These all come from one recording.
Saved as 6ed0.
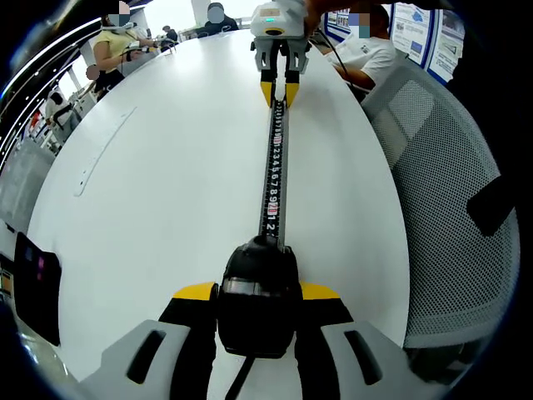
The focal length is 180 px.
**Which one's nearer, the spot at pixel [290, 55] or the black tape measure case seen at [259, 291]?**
the black tape measure case seen at [259, 291]

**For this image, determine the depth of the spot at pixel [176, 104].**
33.0 cm

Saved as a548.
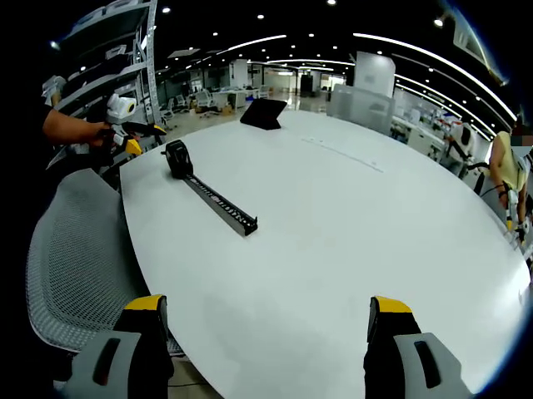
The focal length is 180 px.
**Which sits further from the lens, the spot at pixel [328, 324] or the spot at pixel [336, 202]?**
the spot at pixel [336, 202]

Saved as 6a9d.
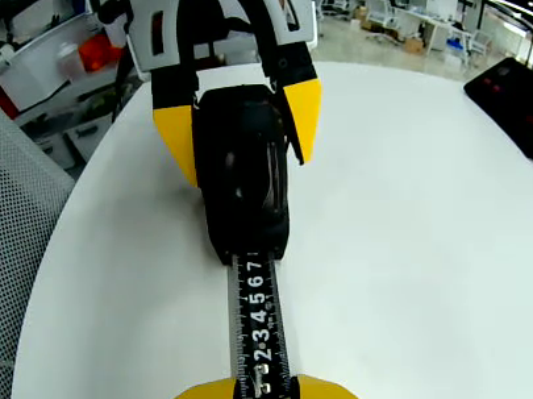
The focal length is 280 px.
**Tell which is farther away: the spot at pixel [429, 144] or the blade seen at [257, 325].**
the spot at pixel [429, 144]

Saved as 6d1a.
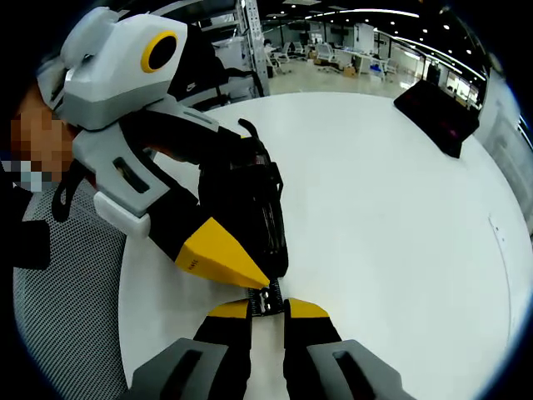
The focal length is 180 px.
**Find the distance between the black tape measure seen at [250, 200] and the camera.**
9.5 cm

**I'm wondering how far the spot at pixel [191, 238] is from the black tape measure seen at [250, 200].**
3.8 cm

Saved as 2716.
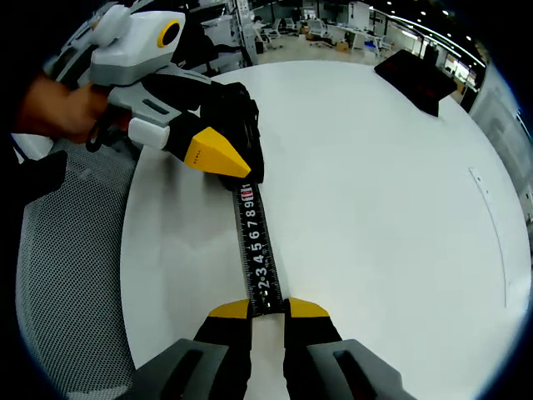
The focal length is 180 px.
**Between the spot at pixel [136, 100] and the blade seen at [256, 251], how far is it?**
15.7 cm

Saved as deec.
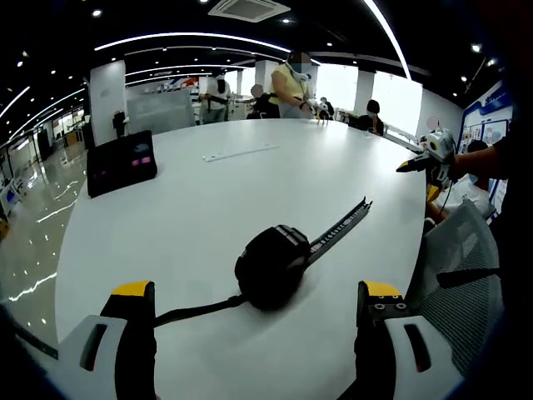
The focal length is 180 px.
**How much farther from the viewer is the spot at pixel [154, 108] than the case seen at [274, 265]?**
71.8 cm

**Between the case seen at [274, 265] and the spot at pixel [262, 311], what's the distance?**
7.9 cm

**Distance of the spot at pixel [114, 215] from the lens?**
28.8 cm

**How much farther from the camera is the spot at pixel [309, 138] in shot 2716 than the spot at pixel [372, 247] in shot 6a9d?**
2.7 cm

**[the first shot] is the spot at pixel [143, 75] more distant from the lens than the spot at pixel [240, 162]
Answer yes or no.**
yes

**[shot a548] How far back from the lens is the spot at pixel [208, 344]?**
14.0 cm

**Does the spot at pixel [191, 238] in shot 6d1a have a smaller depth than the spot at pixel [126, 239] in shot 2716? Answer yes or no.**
yes

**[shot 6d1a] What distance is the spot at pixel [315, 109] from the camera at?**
31.3 cm

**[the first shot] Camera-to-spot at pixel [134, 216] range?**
20.7 cm

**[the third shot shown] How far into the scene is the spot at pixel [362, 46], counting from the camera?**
299.8 cm

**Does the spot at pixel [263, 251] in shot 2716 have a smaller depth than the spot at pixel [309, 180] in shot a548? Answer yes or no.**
yes

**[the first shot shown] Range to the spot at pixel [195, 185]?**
22.2 cm

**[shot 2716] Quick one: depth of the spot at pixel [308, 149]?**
19.2 cm

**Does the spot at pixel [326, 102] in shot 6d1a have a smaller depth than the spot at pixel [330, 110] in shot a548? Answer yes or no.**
yes

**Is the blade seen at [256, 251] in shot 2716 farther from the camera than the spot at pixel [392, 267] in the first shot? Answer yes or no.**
no

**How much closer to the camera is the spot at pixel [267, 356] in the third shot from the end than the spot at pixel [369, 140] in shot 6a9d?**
16.2 cm

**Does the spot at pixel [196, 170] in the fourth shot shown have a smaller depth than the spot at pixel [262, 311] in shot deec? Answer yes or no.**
no

